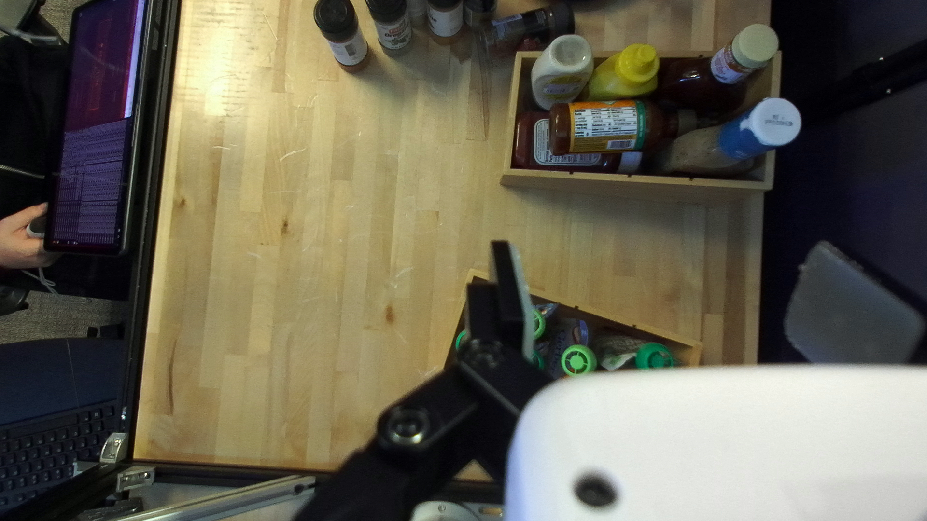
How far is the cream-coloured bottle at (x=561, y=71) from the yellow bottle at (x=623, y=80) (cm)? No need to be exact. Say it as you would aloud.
seven centimetres
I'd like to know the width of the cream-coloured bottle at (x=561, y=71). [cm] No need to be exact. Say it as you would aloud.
six centimetres
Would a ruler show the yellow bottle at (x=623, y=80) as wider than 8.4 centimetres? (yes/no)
no
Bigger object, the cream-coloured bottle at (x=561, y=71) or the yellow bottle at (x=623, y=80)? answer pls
the cream-coloured bottle
